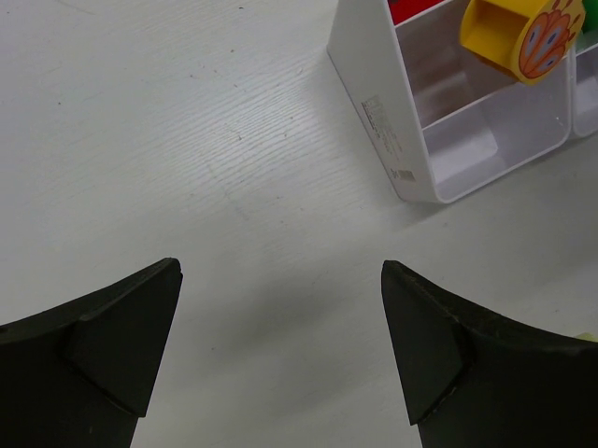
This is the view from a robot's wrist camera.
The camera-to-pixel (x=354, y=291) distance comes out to 0.298m.
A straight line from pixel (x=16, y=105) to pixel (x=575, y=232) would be 0.460m long.
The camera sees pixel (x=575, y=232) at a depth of 0.303m.
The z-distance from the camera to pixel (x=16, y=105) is 0.278m.
